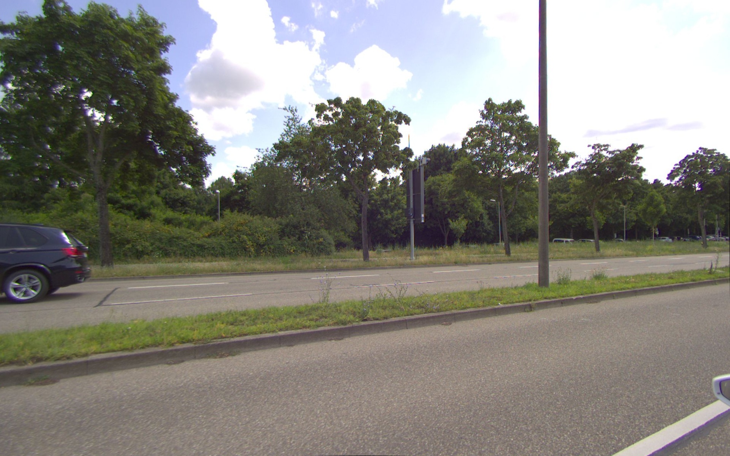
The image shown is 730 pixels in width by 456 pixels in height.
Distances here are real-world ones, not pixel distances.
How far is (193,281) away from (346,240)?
124 ft

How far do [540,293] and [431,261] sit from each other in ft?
45.8

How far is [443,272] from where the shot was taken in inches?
608

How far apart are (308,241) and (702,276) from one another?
20.0m

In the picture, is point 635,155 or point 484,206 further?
point 484,206

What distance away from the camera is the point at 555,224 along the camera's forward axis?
7320 cm

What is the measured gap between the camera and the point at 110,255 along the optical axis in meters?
9.18

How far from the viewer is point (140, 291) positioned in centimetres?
972

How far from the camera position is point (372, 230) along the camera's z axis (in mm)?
46756

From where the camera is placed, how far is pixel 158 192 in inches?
1384

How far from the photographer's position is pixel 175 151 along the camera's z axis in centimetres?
1742

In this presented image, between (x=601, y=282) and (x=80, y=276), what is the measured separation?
12806 mm

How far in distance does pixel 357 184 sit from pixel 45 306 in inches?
652

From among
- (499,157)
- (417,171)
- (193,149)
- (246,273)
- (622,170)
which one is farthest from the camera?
(622,170)

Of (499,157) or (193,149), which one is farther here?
(499,157)

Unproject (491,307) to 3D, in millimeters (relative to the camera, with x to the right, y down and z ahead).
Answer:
(2219, 1331, 6739)

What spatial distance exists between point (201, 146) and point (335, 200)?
12.4 meters

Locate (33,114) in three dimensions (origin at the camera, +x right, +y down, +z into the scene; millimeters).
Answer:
(-13470, -4479, 15067)

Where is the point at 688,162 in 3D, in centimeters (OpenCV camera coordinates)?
(3907, -800, 4561)

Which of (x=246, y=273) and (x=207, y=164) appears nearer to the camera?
(x=246, y=273)

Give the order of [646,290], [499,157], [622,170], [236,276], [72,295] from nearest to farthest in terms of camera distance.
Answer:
1. [72,295]
2. [646,290]
3. [236,276]
4. [499,157]
5. [622,170]

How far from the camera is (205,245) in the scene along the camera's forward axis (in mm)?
22301

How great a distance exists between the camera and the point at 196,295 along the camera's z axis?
29.7 ft
